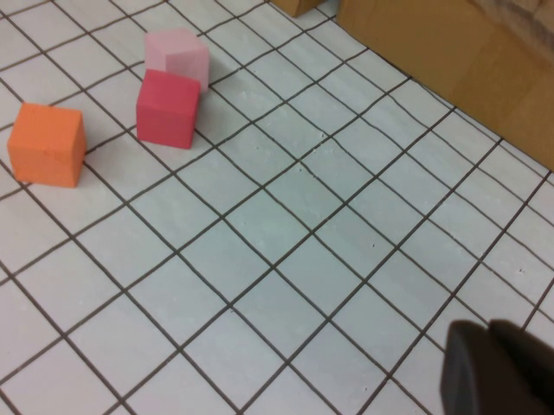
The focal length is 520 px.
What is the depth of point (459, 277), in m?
0.367
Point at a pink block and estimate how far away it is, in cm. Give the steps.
Location: (178, 54)
Opposite edges: (145, 39), (209, 66)
Apparent size = √((209 − 145)² + (66 − 39)²) = 69 px
Actual size ≈ 4.8 cm
Distance from the camera = focal length × actual size ÷ apparent size = 520 × 4.8 ÷ 69 = 36.2 cm
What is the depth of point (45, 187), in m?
0.330
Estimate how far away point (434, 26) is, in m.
0.428
